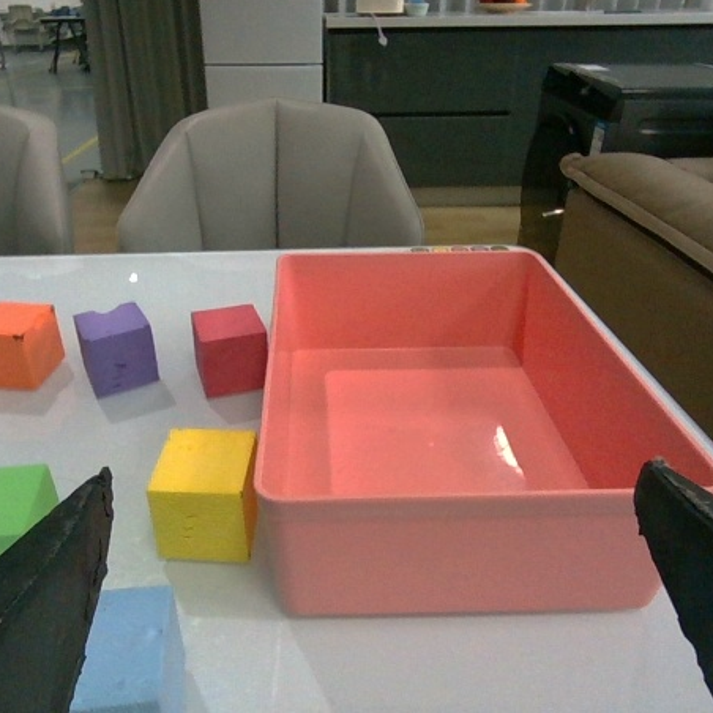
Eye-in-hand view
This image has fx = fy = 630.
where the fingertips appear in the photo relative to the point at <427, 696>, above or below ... Above.
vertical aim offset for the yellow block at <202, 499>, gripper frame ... 20.4 centimeters down.
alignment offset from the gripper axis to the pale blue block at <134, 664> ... 8.0 centimeters to the left, 19.5 centimeters down.
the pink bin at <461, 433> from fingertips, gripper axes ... 13.0 centimeters to the right, 26.0 centimeters down, 34.3 centimeters forward.
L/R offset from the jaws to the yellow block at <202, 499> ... 6.5 centimeters to the left.
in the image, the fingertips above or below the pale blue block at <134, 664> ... Above.
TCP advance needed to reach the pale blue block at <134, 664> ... 9.3 centimeters.
